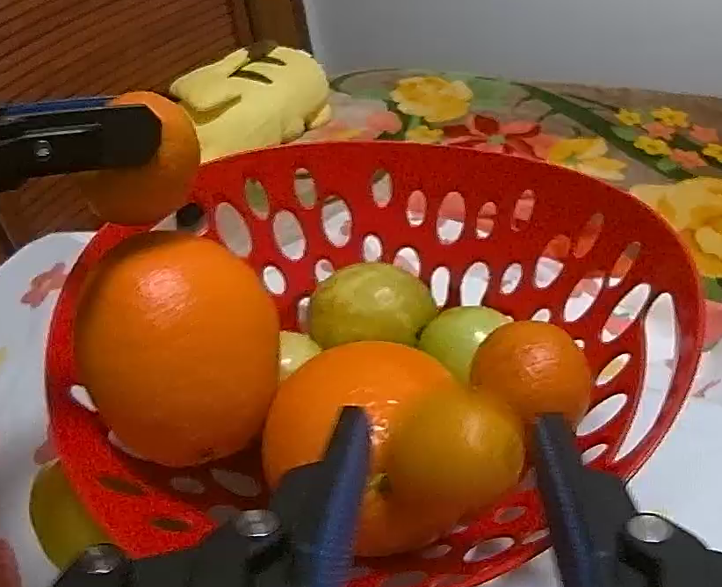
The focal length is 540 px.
(1) what is distance of the red perforated basket at column 465, row 193 to the camera
Round it.
Solution: around 11 in
(2) Which is nearest the camera out of pixel column 677, row 52 and pixel column 485, row 173?
Solution: pixel column 485, row 173
(3) I want to know how far the yellow-green fruit at column 60, row 518 is from the red perforated basket at column 465, row 193. Round it.
Solution: around 10 in
(4) Kindly provide the distance between pixel column 677, row 52 and pixel column 275, row 177. Round it.
Solution: around 74 in
(5) What's the depth of the yellow-green fruit at column 60, row 518 in this frame? Round it.
Solution: around 7 in
(6) Which is closest to the camera between pixel column 584, row 389 and pixel column 275, row 177?
Solution: pixel column 584, row 389
(7) Estimate how far from the lens pixel column 404, row 143 is. Round it.
Solution: around 11 in
(8) which one is more distant pixel column 192, row 563 or pixel column 62, row 497
Solution: pixel column 62, row 497
